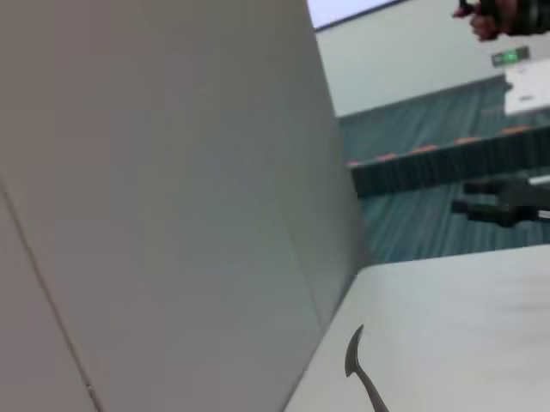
Looking through the camera, point (168,209) is about 55 centimeters away.
The 3D distance between point (353,382) and point (425,160) comes to 150 centimeters.
The depth of point (546,43) is 286 centimeters.
Point (143,172) sits 52 centimeters from the camera.
From where the picture was taken, point (389,60) is about 314 centimeters away.
A straight line from point (125,90) to point (546,43) would be 296 centimeters long.
